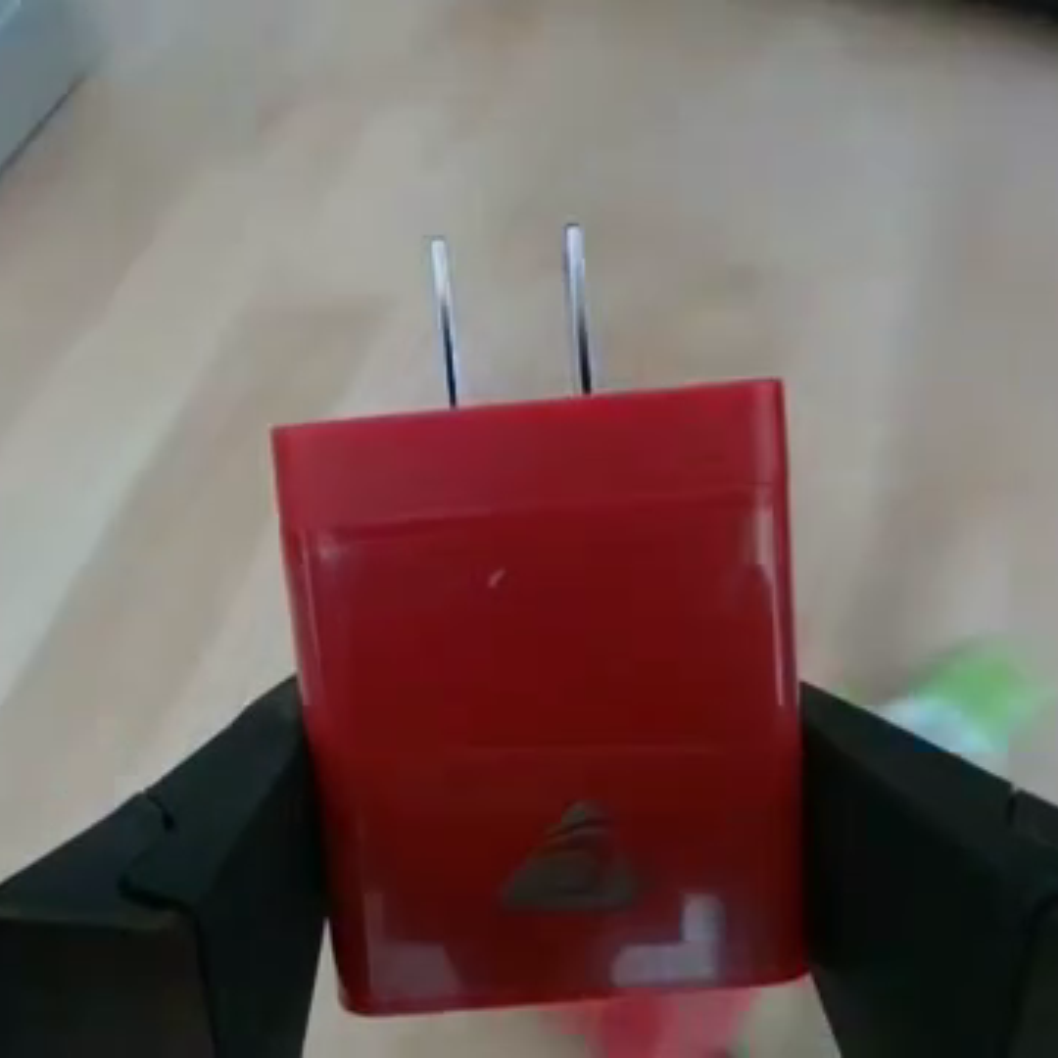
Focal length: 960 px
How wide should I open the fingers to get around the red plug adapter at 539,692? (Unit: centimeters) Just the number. 4.4
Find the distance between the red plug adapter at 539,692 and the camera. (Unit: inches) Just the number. 3.3
